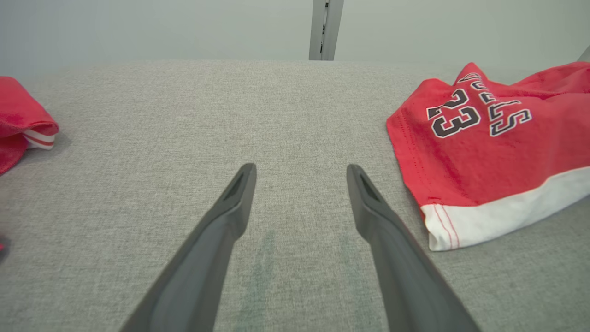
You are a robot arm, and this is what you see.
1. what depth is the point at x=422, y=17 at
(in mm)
586
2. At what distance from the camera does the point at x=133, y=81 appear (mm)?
264
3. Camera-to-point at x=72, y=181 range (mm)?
156
